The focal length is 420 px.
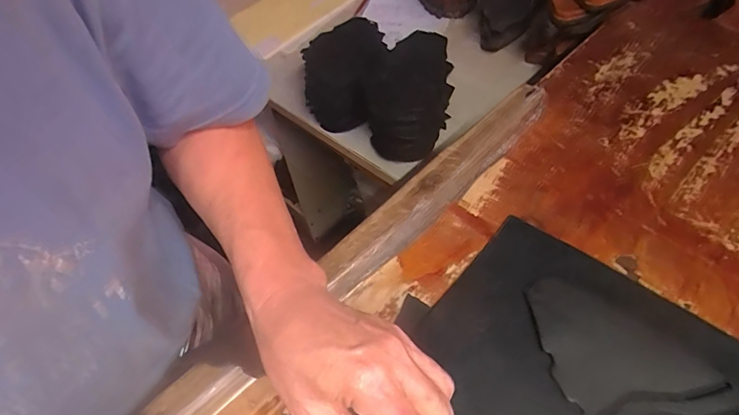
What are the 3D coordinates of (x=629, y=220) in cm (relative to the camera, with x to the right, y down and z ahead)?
(24.3, 1.2, 39.0)

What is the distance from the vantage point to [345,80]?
2.210 ft

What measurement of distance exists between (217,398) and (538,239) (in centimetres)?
30.6

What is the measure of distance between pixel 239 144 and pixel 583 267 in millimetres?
307

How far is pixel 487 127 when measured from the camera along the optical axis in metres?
0.45

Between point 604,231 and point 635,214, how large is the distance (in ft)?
0.11

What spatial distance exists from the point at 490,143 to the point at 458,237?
113 millimetres

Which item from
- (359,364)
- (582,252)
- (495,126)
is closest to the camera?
(359,364)

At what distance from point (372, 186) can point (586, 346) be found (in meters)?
0.95

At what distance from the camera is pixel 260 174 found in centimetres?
33.6

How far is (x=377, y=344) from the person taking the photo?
0.797ft

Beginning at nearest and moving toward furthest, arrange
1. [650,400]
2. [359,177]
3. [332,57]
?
1. [650,400]
2. [332,57]
3. [359,177]

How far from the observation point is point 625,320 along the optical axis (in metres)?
0.33

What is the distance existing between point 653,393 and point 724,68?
0.42m

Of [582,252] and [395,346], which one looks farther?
[582,252]

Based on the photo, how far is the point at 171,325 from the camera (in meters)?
0.32

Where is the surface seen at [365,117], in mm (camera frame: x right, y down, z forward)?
(-7, -145, 670)

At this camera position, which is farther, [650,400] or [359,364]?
[650,400]

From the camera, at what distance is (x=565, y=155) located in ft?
1.48

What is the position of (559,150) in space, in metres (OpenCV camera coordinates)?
(0.209, -0.063, 0.459)

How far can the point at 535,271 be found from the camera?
1.186ft

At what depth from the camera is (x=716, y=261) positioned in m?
0.36

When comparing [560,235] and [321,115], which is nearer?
[560,235]
